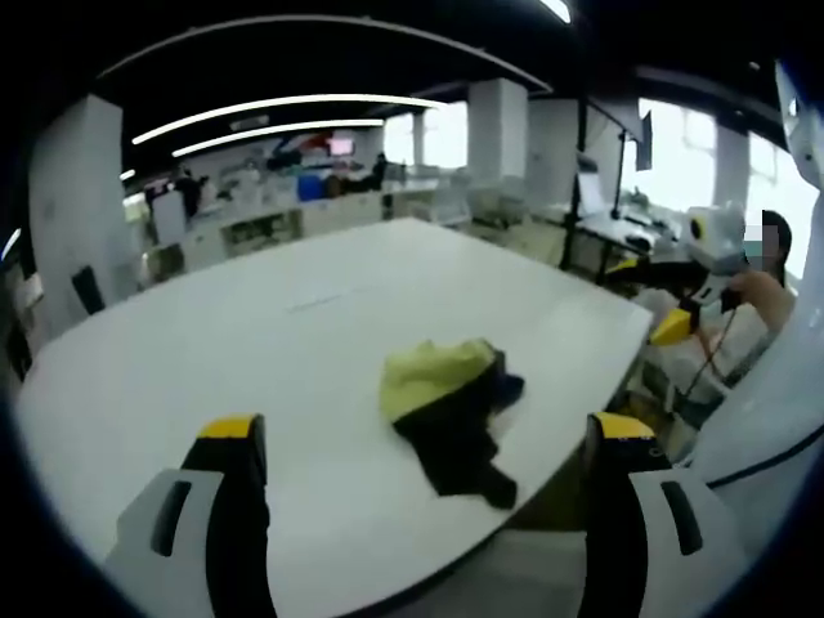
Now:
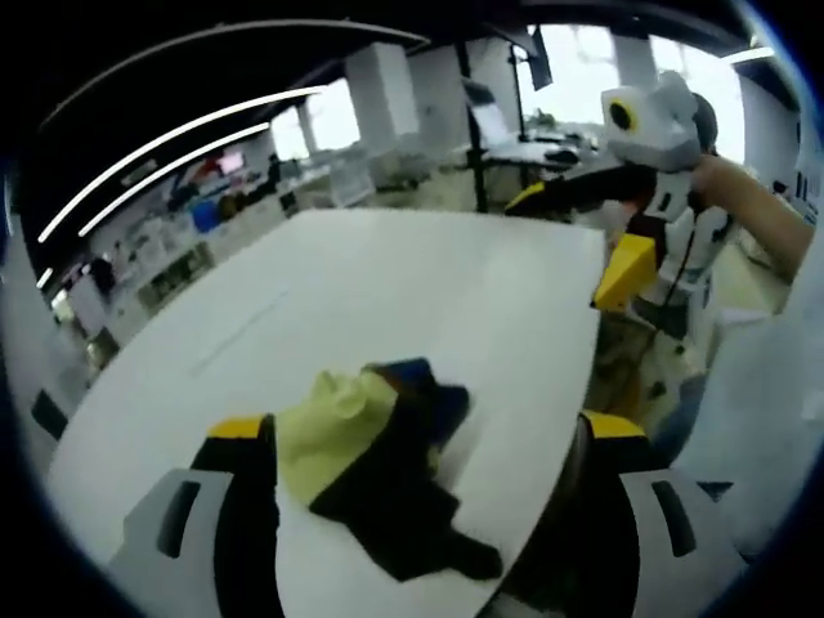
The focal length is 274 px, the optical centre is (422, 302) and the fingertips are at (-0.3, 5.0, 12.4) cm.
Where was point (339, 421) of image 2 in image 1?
[454, 360]
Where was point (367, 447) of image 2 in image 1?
[460, 386]
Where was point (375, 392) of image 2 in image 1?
[481, 350]
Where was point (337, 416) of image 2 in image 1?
[455, 357]
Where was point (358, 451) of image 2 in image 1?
[453, 387]
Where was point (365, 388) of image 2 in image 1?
[475, 346]
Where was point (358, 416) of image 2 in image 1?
[468, 360]
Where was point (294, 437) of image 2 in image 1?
[407, 367]
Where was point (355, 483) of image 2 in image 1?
[440, 411]
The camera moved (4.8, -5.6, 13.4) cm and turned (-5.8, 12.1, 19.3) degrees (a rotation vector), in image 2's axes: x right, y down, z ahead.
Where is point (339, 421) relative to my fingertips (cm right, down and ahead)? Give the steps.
Match in image 1: (454, 360)
Lens distortion: too large to triangulate
Depth by eye ≈ 17.9 cm
Right of the camera ≈ -6.1 cm
Down from the camera ≈ 8.7 cm
Offset = (right, down, depth) − fingertips = (-6.1, 8.7, 17.9) − (-0.3, 5.0, 12.4) = (-5.8, 3.7, 5.5) cm
Between the fingers? no
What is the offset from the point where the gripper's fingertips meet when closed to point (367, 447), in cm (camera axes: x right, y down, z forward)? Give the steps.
Match in image 1: (460, 386)
Lens distortion: too large to triangulate
Depth by eye ≈ 18.9 cm
Right of the camera ≈ -4.3 cm
Down from the camera ≈ 11.3 cm
Offset = (right, down, depth) − fingertips = (-4.3, 11.3, 18.9) − (-0.3, 5.0, 12.4) = (-4.0, 6.3, 6.5) cm
Between the fingers? no
